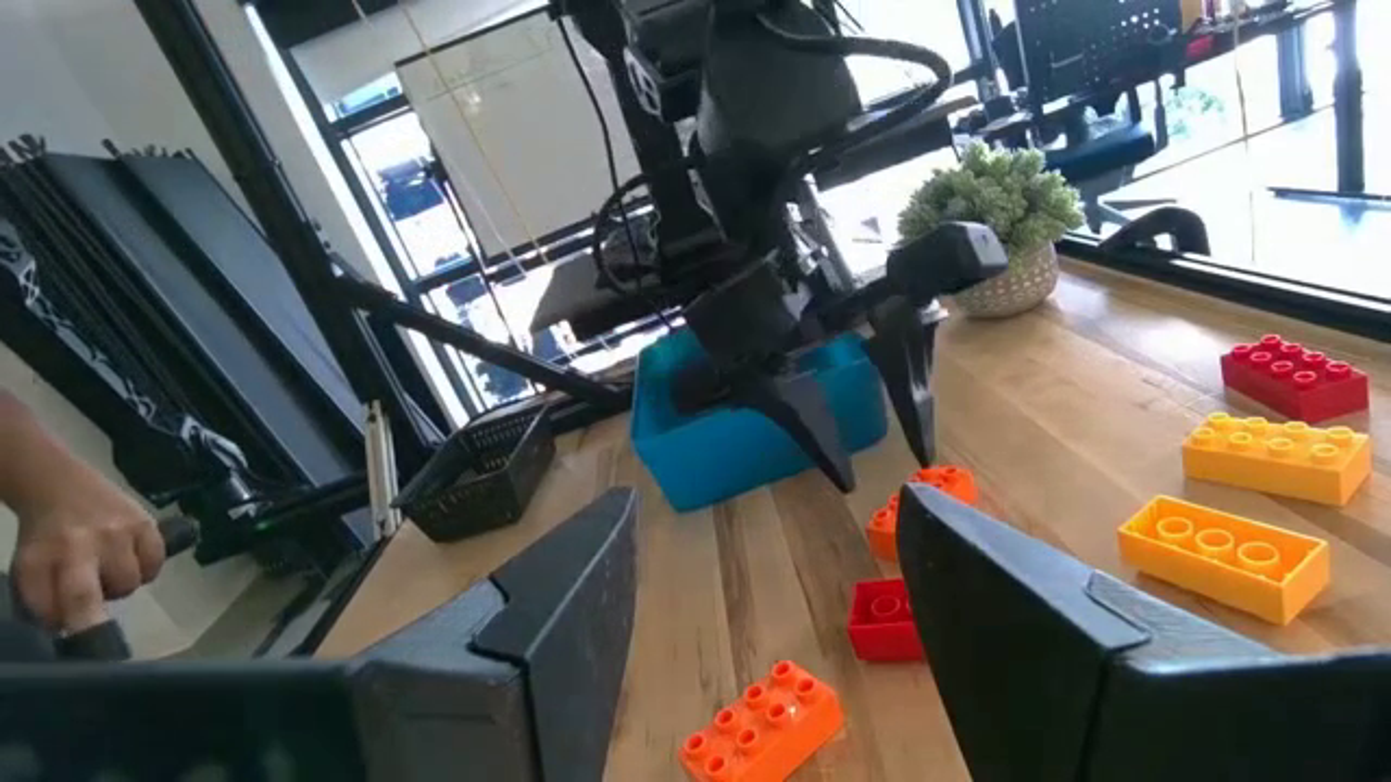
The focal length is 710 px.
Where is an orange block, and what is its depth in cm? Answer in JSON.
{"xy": [1248, 563], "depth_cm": 27.2}
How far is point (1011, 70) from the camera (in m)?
2.726
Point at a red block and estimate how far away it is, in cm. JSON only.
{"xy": [885, 641], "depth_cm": 31.3}
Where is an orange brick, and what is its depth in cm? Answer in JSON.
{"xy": [1292, 459], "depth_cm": 31.7}
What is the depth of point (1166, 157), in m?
3.138
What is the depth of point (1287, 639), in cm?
26.4
